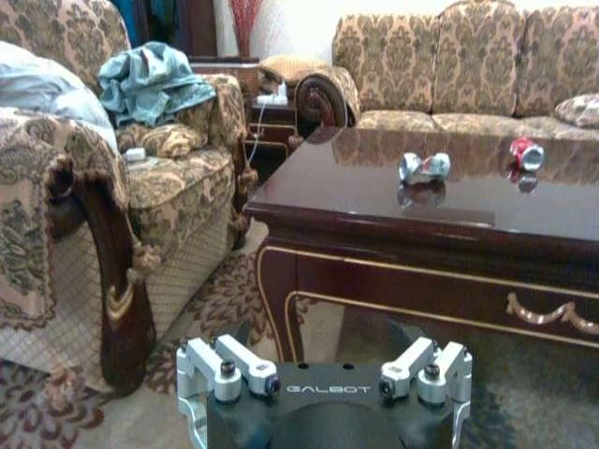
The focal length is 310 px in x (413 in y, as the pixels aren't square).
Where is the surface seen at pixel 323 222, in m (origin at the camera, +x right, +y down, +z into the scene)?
(0.046, -0.009, 0.692)

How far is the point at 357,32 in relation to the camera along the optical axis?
2217 millimetres

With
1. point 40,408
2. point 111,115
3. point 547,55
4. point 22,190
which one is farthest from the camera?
point 547,55

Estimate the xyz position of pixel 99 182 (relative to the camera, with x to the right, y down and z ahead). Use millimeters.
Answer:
(-516, -85, 765)

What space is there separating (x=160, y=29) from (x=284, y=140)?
1.396 m

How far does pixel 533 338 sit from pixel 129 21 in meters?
3.070

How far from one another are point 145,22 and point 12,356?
221.2cm

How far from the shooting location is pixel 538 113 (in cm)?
198.0

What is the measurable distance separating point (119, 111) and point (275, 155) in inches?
39.09

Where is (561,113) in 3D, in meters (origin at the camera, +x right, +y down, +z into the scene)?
(1.559, -0.515, 1.816)

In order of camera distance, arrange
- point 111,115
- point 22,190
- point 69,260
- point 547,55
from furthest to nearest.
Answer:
point 547,55
point 111,115
point 69,260
point 22,190

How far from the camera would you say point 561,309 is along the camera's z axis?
64.0cm

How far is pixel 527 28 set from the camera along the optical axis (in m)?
1.978

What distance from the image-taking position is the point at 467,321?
69.7 centimetres

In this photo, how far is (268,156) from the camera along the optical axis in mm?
2110

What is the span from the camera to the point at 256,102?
2.083 metres

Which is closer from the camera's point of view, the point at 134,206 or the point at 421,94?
the point at 134,206

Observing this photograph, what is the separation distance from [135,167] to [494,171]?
120.8cm

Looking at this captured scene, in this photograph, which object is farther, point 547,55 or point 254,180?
point 547,55

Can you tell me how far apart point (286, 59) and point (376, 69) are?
2.201 ft

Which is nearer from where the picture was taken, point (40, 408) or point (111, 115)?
point (40, 408)

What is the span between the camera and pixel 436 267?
0.681m

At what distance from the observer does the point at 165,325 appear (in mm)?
1113
